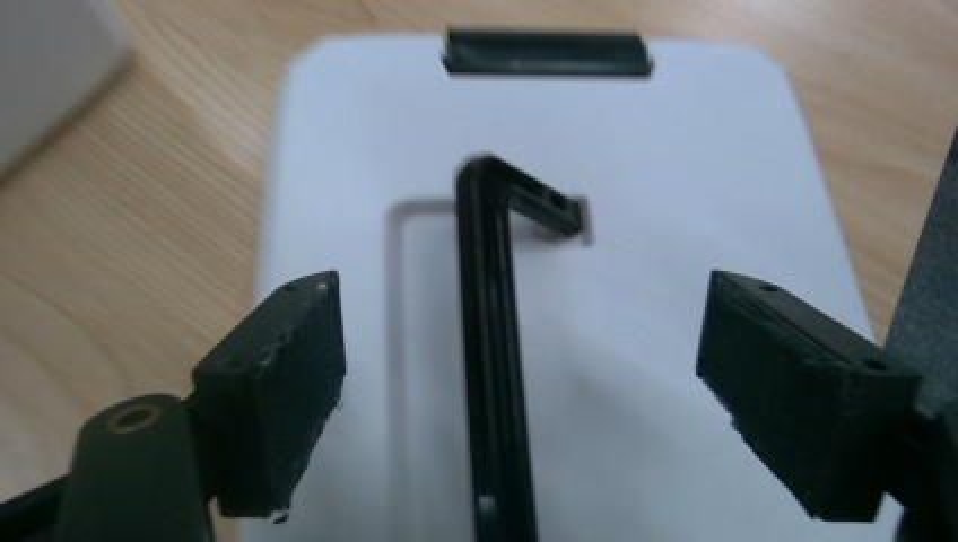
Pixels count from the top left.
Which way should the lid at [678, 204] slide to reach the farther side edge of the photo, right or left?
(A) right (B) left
(B) left
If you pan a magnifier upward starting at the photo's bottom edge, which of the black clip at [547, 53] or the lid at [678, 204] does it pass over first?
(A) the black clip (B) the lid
(B) the lid
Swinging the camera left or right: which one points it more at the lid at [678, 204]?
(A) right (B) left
(A) right
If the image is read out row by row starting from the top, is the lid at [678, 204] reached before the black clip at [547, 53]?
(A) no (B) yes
(A) no
